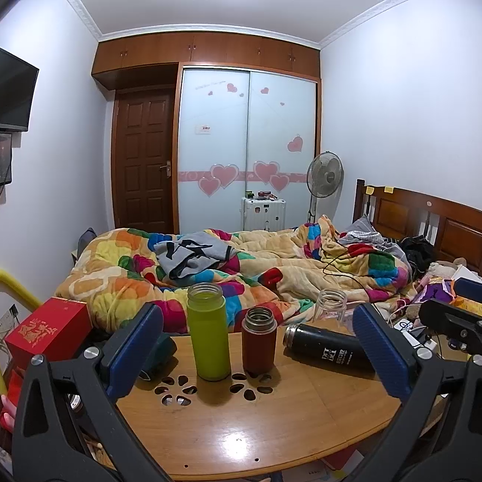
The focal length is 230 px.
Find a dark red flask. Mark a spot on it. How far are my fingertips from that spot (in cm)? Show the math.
Where the fingertips would meet: at (257, 299), depth ≈ 13.1 cm
Dark red flask: at (258, 339), depth ≈ 34.9 cm
Forward = object depth − fingertip depth = 34.9 − 13.1 = 21.8 cm
Right of the fingertips ≈ 0.2 cm
Down from the fingertips ≈ 12.9 cm
Total distance = √(forward² + right² + down²) = √(21.8² + 0.2² + 12.9²) = 25.3 cm
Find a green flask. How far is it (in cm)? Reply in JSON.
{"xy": [208, 332], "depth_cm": 32.3}
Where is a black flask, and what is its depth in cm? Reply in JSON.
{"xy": [326, 352], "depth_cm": 38.3}
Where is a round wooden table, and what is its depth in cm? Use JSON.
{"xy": [258, 425], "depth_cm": 26.3}
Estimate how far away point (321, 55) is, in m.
1.952
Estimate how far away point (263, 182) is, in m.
2.352
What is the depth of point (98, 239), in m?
0.974
